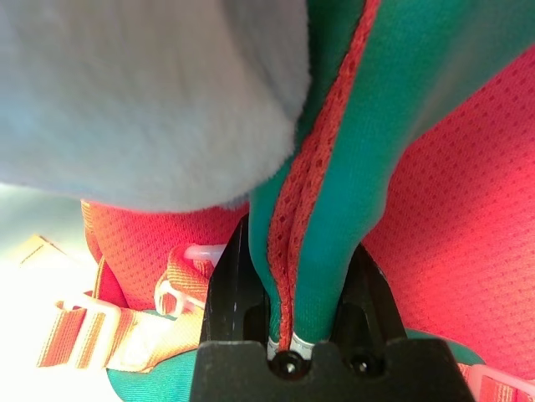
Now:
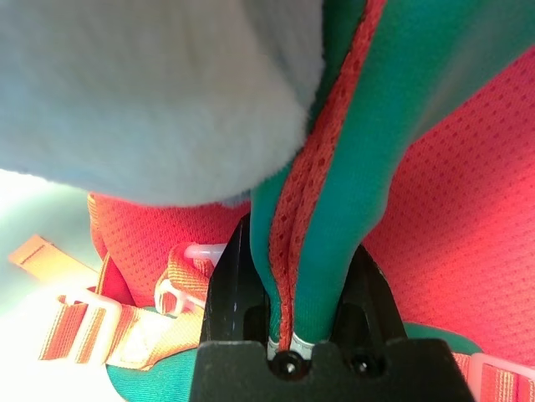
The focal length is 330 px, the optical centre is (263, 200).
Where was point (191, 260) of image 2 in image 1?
[191, 260]
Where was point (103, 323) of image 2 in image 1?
[103, 324]
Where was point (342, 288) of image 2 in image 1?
on the gripper
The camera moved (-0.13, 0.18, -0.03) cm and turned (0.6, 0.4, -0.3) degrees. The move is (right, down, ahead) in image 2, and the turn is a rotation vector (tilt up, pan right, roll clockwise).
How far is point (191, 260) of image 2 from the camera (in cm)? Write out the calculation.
Same point in image 1: (191, 260)
Lens distortion: small
Without the rotation = (191, 260) rotated by (-0.6, -0.4, 0.3) degrees = (188, 263)
Disparity in x = 188 - 191 = -3 px, too small to triangulate
Depth ~ 12.6 cm
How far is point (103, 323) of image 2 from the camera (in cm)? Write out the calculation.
Same point in image 1: (103, 324)
Lens distortion: small
Without the rotation = (103, 324) rotated by (-0.6, -0.4, 0.3) degrees = (99, 328)
Disparity in y = 328 - 323 = 5 px, too small to triangulate
Depth ~ 13.2 cm
